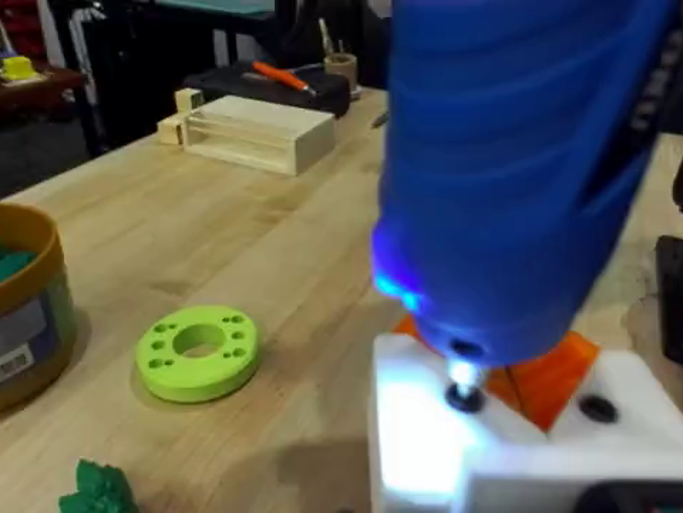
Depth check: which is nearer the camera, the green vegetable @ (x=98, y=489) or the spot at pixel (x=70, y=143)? green vegetable @ (x=98, y=489)
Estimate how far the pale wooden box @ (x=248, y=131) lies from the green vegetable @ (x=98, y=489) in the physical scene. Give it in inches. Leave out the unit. 20.3
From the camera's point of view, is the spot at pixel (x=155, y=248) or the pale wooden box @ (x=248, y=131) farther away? pale wooden box @ (x=248, y=131)
